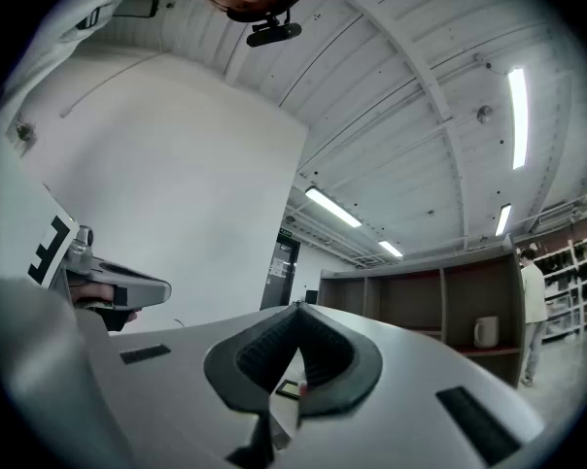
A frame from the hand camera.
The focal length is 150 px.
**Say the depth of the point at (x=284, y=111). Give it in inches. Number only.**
51.4

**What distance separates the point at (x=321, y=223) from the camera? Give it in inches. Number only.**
132.6

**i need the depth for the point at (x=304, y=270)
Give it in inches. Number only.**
168.3

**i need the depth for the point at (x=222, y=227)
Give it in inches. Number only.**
29.9

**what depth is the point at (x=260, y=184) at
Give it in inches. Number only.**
37.5

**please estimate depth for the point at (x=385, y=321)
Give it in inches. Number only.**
21.5

